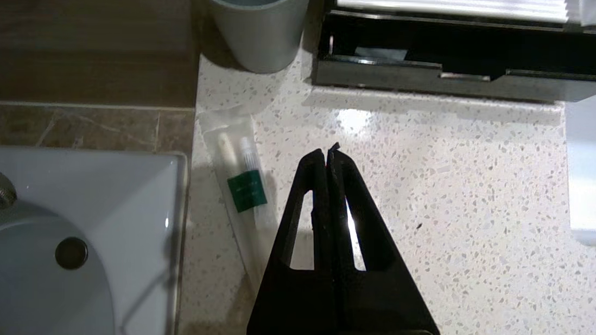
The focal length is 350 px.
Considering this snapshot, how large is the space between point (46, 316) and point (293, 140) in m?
0.93

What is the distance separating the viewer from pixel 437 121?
300 mm

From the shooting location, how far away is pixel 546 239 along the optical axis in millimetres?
286

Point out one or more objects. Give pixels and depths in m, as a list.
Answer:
- black box [464,71]: 0.266 m
- counter [437,206]: 0.289 m
- grey cup [253,23]: 0.207 m
- wrapped toothbrush packet [244,191]: 0.274 m

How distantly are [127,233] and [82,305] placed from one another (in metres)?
0.53

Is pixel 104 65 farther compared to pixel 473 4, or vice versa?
pixel 104 65

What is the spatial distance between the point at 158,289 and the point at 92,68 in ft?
0.99

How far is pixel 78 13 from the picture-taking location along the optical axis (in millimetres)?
294

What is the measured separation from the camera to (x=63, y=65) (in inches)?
15.84

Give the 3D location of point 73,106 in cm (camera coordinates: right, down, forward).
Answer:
(-35.4, -9.6, 55.5)

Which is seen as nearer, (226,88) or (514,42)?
(514,42)

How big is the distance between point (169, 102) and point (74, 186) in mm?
186

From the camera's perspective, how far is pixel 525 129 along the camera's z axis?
0.983 feet

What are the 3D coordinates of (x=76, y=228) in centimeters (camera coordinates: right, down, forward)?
(-32.1, 8.8, 50.3)

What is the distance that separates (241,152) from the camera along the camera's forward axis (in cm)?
28.1

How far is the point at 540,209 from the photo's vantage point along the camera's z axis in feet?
0.95

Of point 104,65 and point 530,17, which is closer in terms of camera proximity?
point 530,17

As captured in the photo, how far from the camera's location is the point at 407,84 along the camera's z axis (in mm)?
278
